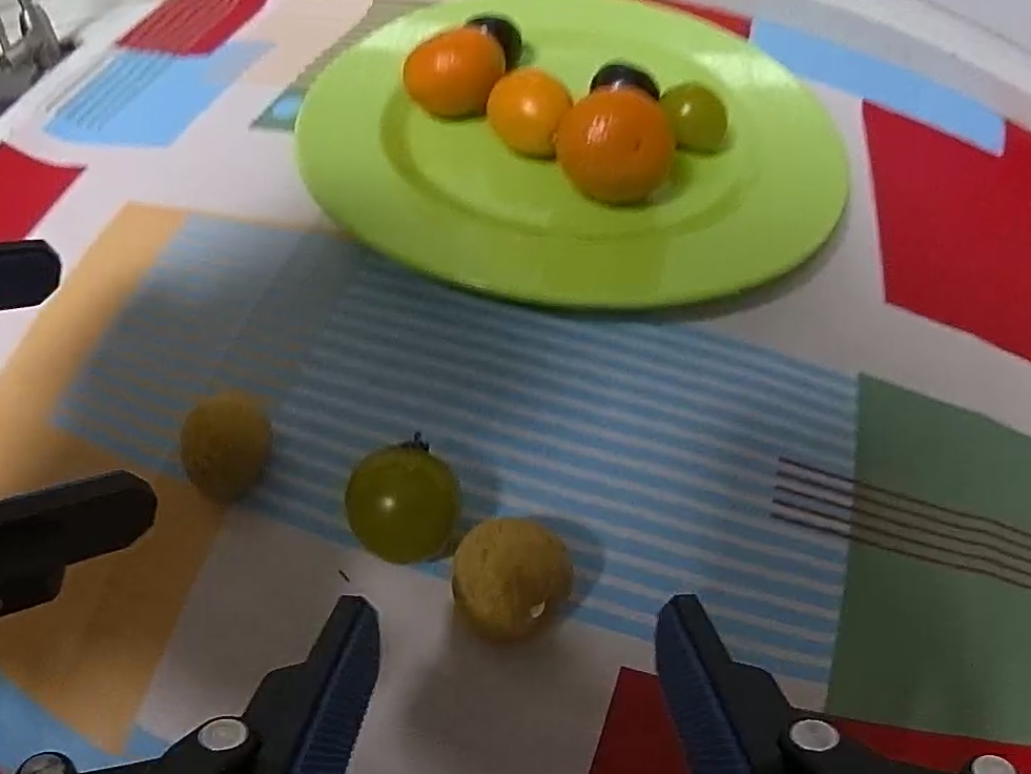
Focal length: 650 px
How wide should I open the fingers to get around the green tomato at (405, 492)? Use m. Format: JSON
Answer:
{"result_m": 0.027}
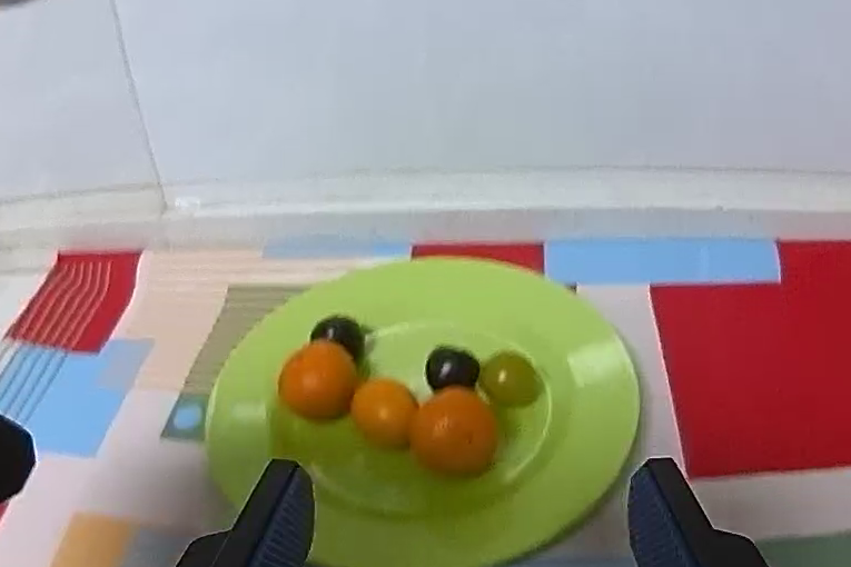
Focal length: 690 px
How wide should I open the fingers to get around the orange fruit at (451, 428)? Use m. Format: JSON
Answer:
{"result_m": 0.038}
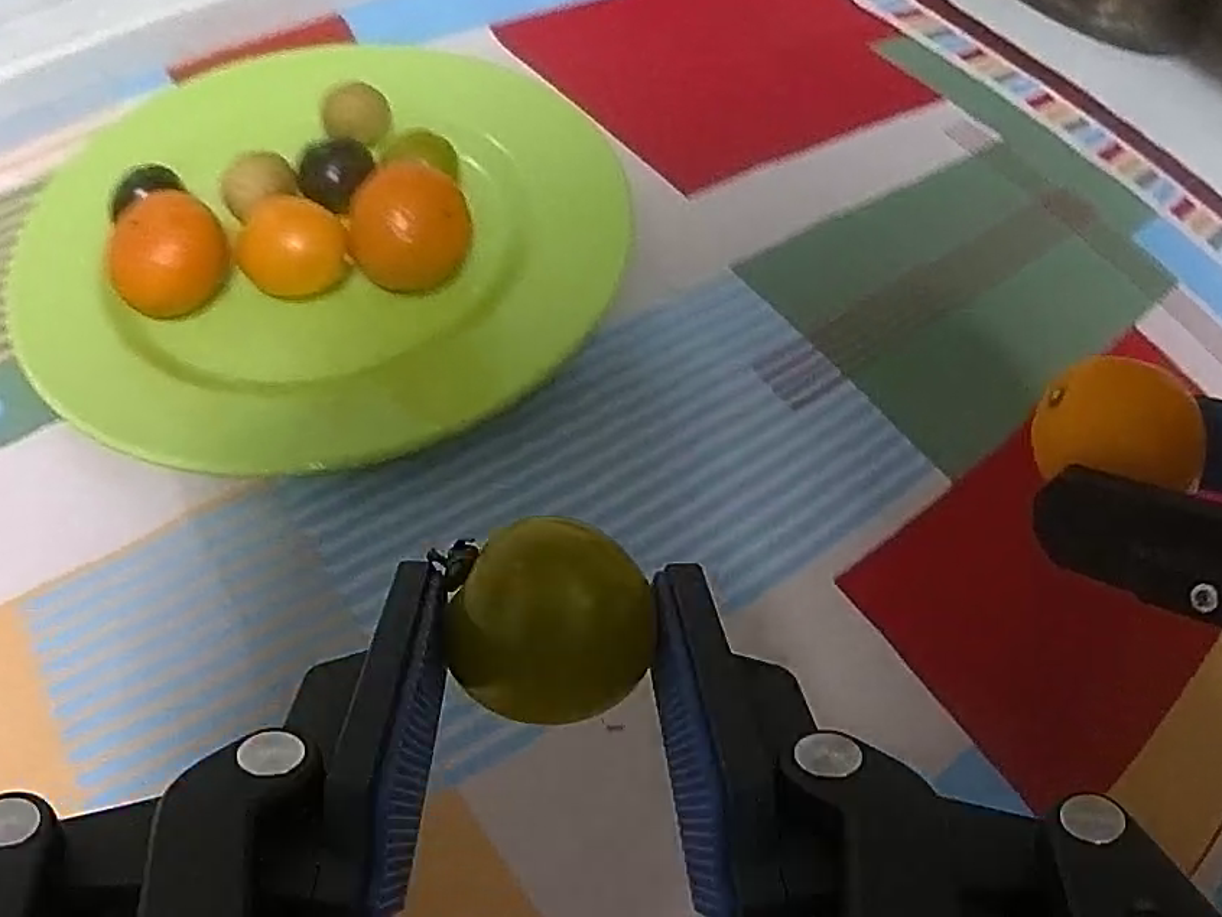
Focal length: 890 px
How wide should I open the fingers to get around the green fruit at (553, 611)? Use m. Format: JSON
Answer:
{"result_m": 0.026}
